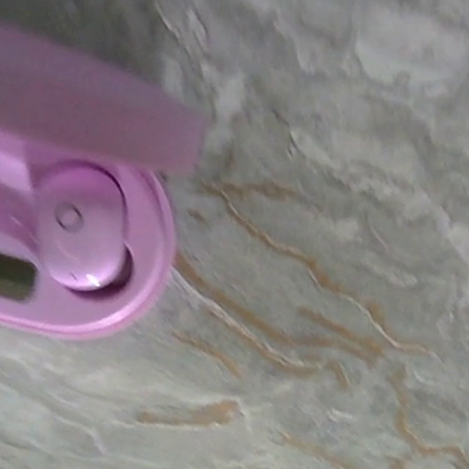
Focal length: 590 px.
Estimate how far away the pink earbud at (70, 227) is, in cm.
10.1
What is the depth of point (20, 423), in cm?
13.5
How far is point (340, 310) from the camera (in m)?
0.131
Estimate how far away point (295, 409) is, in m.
0.138
